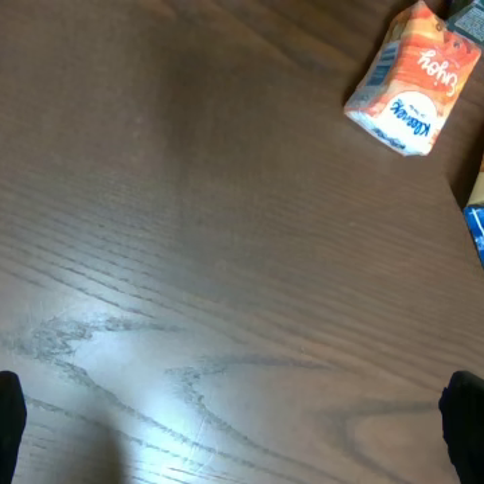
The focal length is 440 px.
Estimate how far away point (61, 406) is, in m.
0.280
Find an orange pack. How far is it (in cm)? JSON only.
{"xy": [401, 102], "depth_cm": 24.6}
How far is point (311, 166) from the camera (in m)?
0.280
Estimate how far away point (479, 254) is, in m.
0.307
